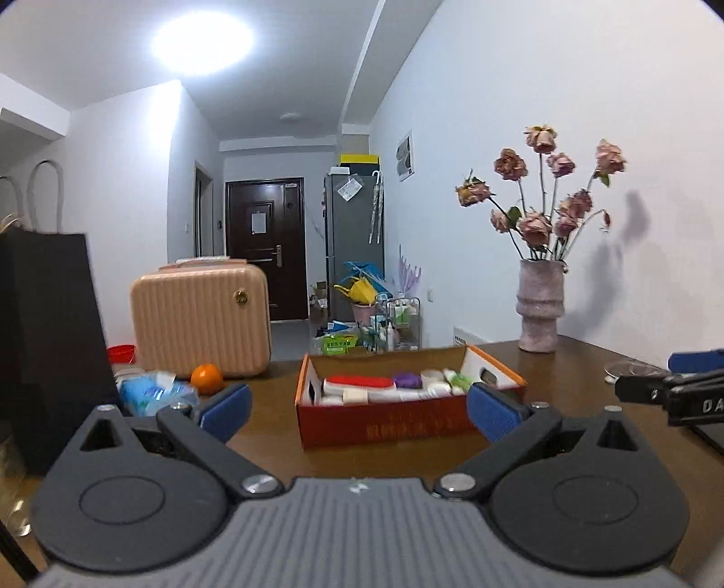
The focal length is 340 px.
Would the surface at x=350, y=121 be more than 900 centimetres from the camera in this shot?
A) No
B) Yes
A

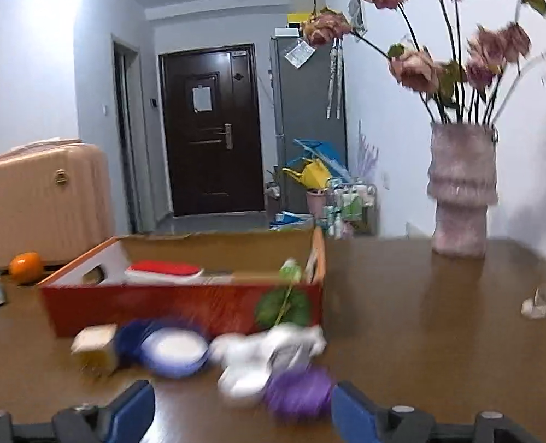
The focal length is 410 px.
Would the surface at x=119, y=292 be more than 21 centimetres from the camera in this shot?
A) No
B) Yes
B

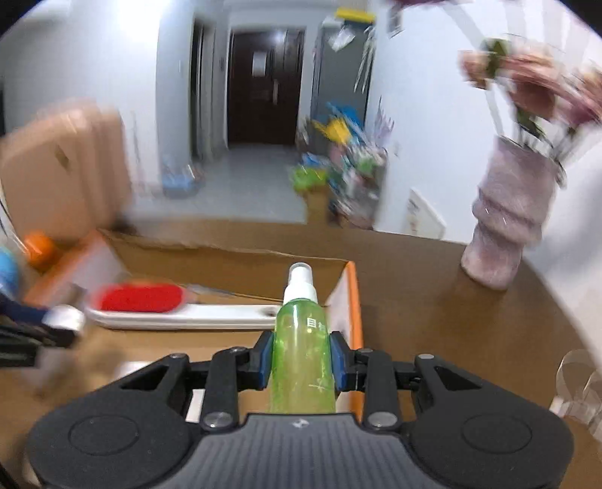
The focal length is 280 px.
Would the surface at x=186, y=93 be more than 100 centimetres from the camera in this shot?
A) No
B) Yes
B

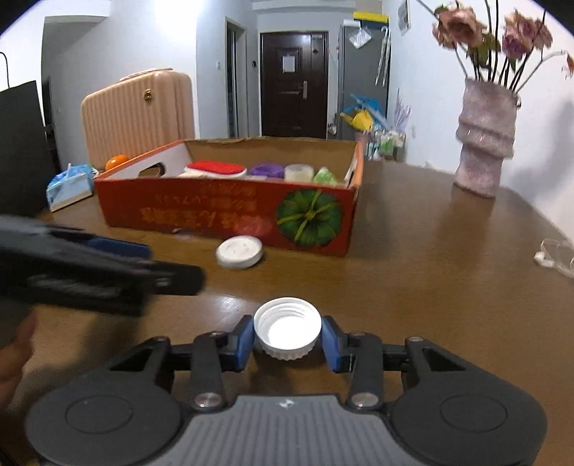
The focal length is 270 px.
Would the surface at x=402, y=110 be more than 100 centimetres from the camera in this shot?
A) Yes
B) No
A

